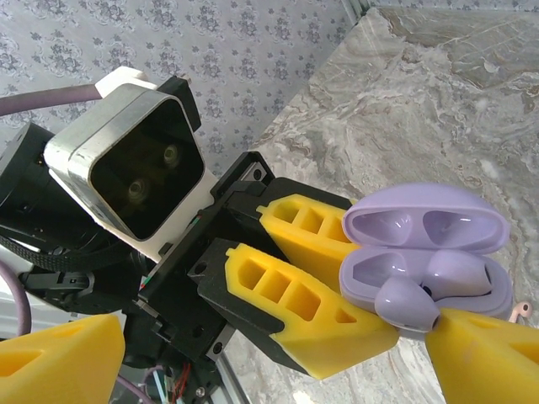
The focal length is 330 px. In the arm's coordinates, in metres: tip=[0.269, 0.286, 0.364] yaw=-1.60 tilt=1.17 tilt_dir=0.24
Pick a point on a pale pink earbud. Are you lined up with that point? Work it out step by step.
Pale pink earbud: at (523, 309)
Where the gripper would land, going straight down: (301, 339)
Offset right in the picture ≈ 0.088 m
Offset up in the picture ≈ 0.085 m
Picture right, in the arm's axes = (cos(yaw), sin(yaw)) = (cos(-1.60), sin(-1.60)) = (-0.029, -1.000)
Picture up, in the arm's axes = (-sin(yaw), cos(yaw)) = (1.000, -0.029)
Move = offset right · picture right + offset up · picture up = 0.088 · (-0.029, -1.000) + 0.085 · (1.000, -0.029) = (0.082, -0.090) m
New position = tip + move = (0.269, 0.286) + (0.082, -0.090) = (0.351, 0.196) m
Length of the move = √(0.082² + (-0.090)²) = 0.122 m
Lined up (within 0.02 m)? 0.122 ≥ 0.02, so no
